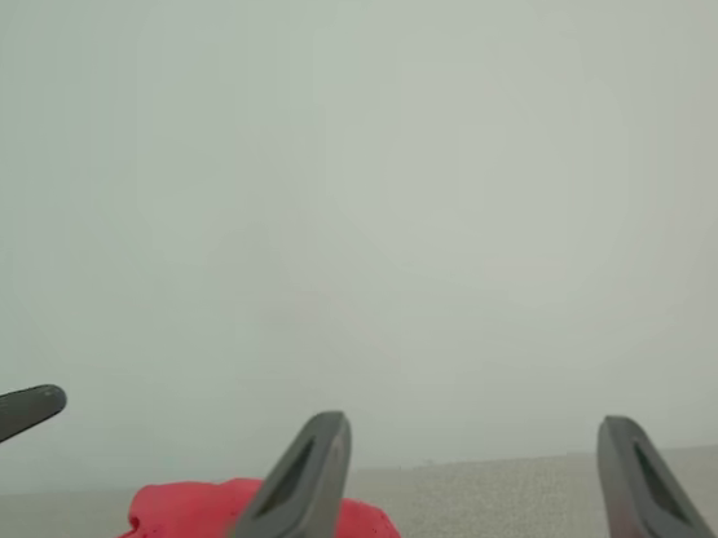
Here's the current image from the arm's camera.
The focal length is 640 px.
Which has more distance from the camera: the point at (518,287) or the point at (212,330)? point at (212,330)
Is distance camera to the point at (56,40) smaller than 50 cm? no
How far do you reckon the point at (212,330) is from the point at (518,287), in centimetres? 31.5
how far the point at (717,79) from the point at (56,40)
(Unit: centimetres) 59.4
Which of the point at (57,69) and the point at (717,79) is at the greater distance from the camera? point at (57,69)
